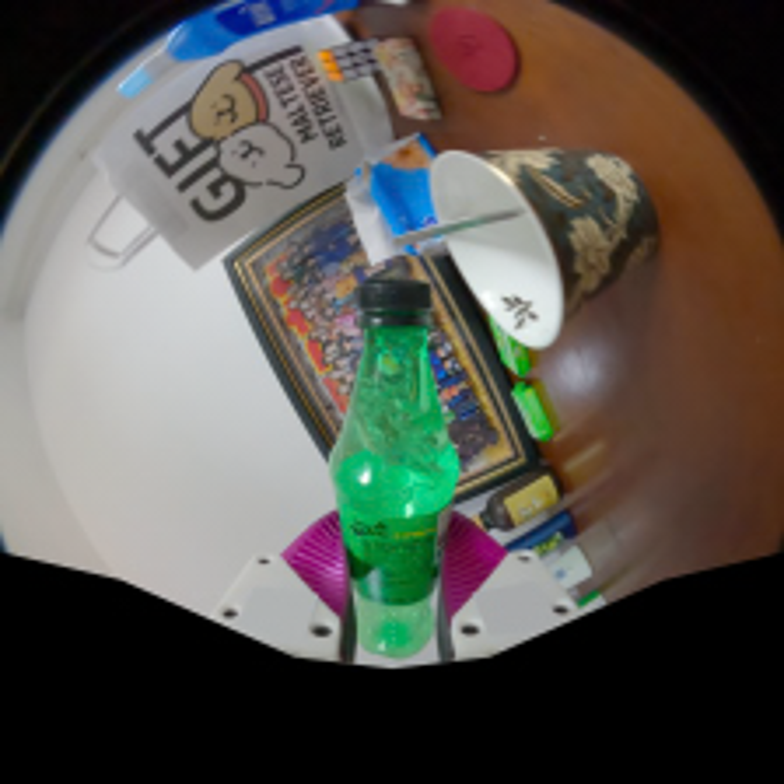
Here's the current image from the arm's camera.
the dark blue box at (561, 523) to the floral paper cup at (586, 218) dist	52.9 cm
